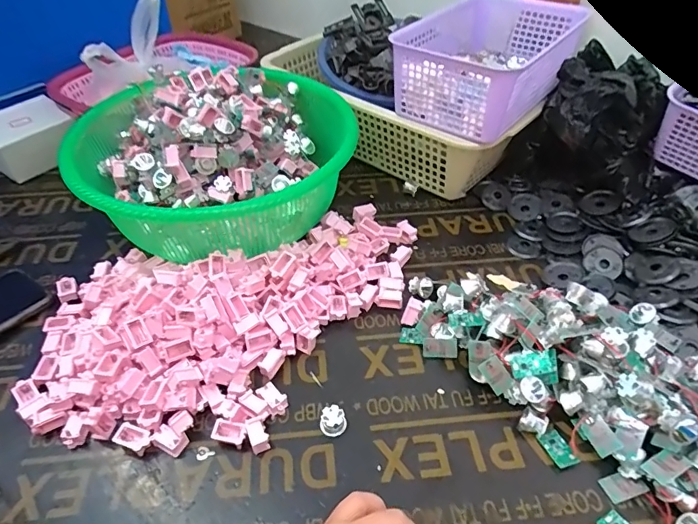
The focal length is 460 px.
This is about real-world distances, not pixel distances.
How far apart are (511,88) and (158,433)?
1.557 feet

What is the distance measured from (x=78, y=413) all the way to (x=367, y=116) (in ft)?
1.53

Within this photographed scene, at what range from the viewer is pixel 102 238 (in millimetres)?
575

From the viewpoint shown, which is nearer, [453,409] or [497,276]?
[453,409]

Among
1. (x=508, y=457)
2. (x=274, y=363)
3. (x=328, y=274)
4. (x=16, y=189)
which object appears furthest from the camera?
(x=16, y=189)

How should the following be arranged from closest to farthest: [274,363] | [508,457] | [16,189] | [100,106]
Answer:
[508,457]
[274,363]
[100,106]
[16,189]

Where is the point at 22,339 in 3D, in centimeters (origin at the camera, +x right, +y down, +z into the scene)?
(-33.4, 7.9, 46.3)

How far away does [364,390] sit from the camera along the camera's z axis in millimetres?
431

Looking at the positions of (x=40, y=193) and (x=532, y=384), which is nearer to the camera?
(x=532, y=384)

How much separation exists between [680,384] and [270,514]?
0.36m

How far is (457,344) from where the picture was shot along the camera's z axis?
1.502ft

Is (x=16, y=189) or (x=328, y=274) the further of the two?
(x=16, y=189)

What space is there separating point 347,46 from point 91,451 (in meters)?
0.60

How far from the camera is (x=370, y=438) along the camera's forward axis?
1.306 feet

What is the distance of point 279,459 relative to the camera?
385 mm

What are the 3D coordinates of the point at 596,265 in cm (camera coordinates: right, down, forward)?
(28.4, 0.4, 53.7)

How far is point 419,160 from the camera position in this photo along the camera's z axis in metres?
0.62

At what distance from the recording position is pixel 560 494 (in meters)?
0.37

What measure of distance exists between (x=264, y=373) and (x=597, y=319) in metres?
0.31

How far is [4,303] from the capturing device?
0.53 metres

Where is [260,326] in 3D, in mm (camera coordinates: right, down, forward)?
(-86, 62, 445)

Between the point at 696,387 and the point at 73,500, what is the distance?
0.53m

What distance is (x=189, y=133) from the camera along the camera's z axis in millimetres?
511
